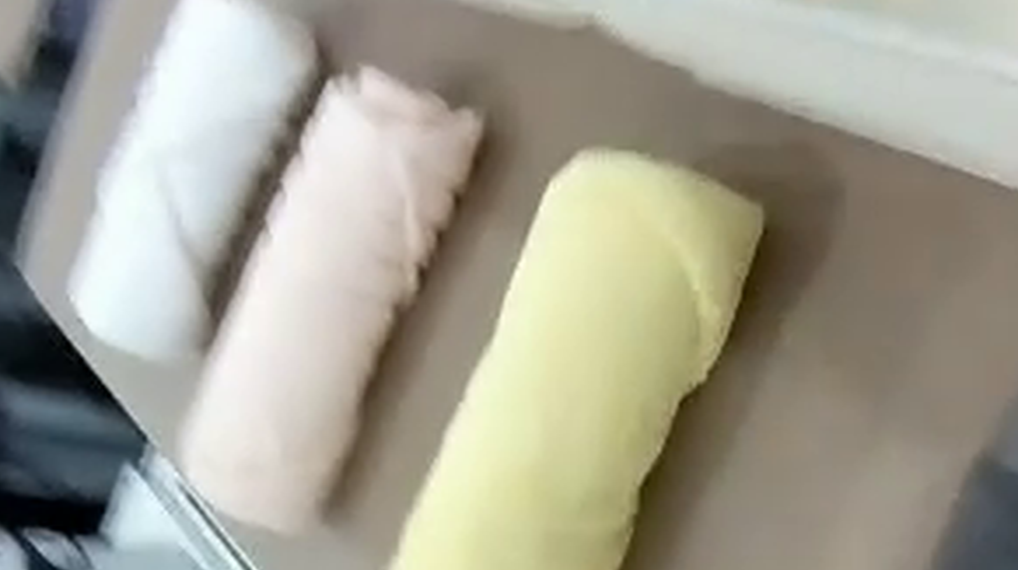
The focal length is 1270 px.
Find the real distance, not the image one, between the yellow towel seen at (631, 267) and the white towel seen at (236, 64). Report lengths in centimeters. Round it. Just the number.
33

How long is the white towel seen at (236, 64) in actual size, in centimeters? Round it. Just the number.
21

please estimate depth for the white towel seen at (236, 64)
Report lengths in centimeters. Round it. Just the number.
66

